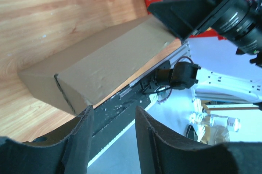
- whats the distance to the box at pixel (104, 69) from the gripper fingers
In cm, please. Roughly is fine.
- approximately 6 centimetres
